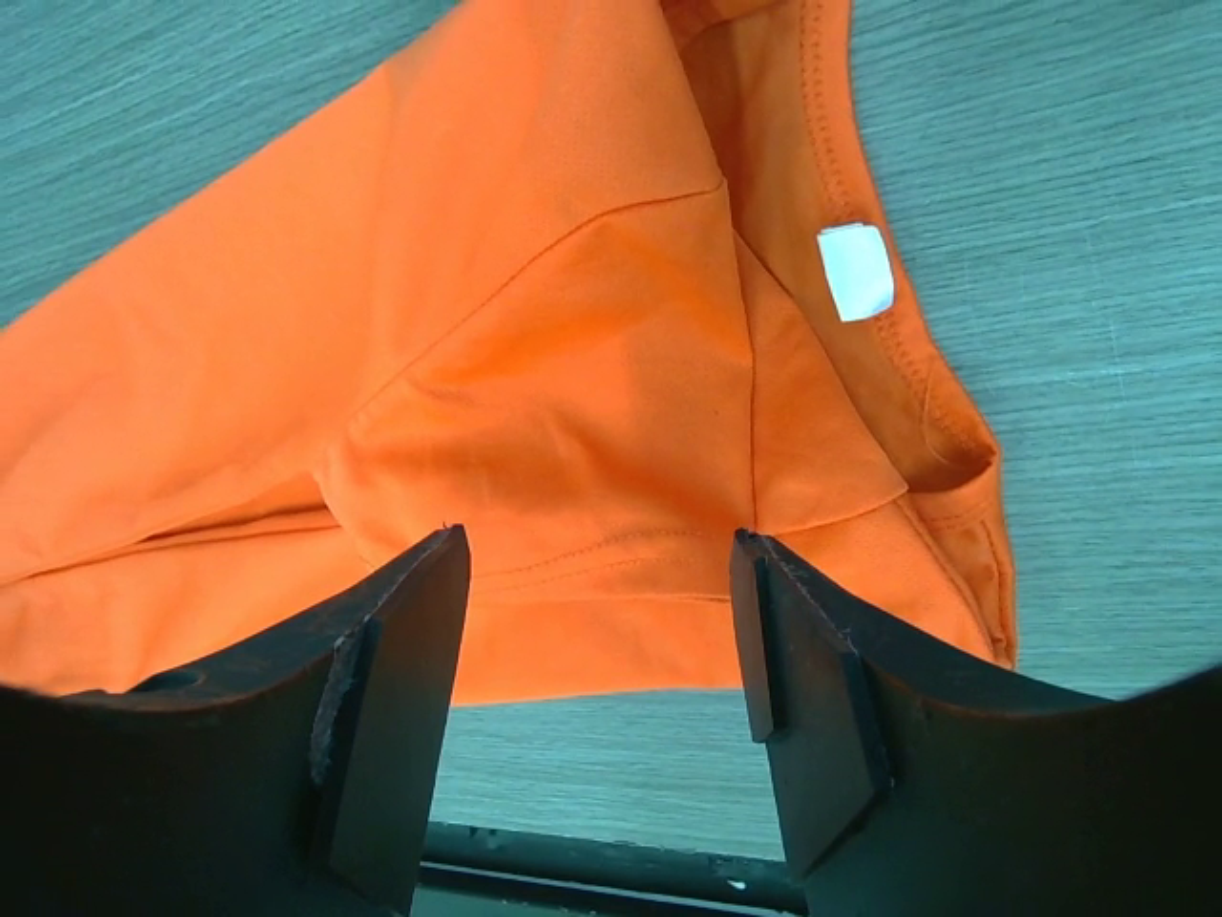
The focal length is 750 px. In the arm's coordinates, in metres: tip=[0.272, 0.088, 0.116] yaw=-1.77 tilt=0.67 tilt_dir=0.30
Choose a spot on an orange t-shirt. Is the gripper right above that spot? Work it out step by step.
Orange t-shirt: pixel (510, 297)
Spot straight below the gripper: (706, 437)
Error right in the picture ≈ -0.054 m
Error up in the picture ≈ 0.042 m
Picture right, in the arm's axes = (cos(yaw), sin(yaw)) = (cos(-1.77), sin(-1.77)) = (-0.198, -0.980)
Picture up, in the arm's axes = (-sin(yaw), cos(yaw)) = (0.980, -0.198)
Move = error right × picture right + error up × picture up = -0.054 × (-0.198, -0.980) + 0.042 × (0.980, -0.198) = (0.052, 0.045) m
Goal = tip + move = (0.272, 0.088) + (0.052, 0.045) = (0.324, 0.133) m
Distance to move = √(0.052² + 0.045²) = 0.069 m
Lined up (within 0.02 m)? 0.069 ≥ 0.02, so no
